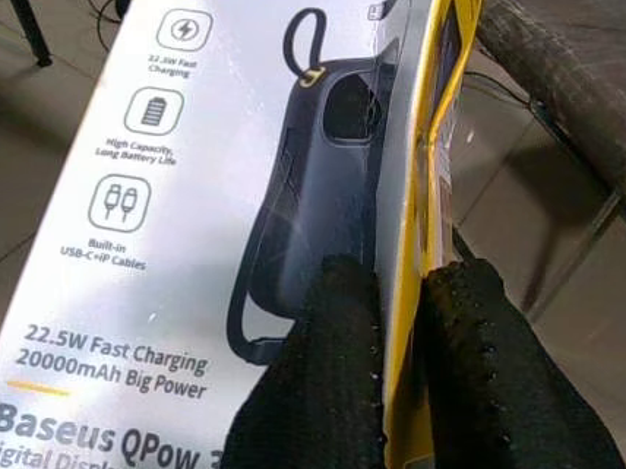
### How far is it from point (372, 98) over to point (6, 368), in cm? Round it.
Around 9 cm.

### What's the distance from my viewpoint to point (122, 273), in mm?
Somewhere near 118 mm.

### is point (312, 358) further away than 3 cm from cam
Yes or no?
yes

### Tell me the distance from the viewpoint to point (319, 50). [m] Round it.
Point (319, 50) sits about 0.13 m away.

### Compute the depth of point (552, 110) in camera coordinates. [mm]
The depth is 704 mm.

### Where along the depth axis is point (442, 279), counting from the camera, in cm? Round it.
Roughly 8 cm.

